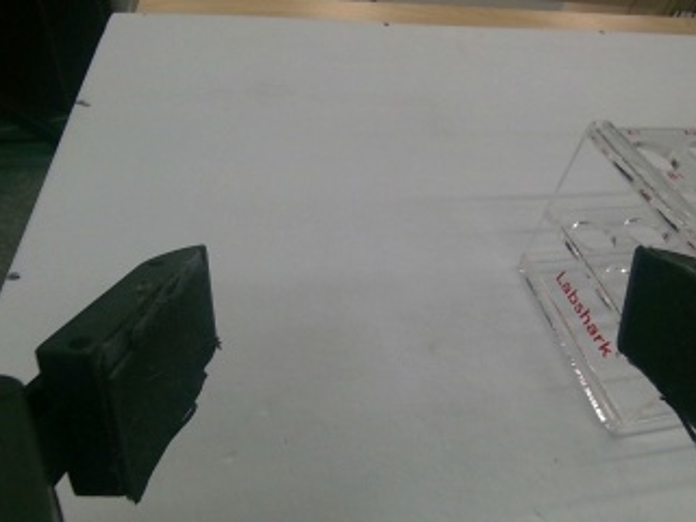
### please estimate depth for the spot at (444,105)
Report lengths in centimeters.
30.0 cm

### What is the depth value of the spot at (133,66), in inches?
11.7 in

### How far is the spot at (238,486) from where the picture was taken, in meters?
0.139 m

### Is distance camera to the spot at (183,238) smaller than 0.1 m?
No

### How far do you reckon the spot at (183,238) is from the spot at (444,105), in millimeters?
186 mm

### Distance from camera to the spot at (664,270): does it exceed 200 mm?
No

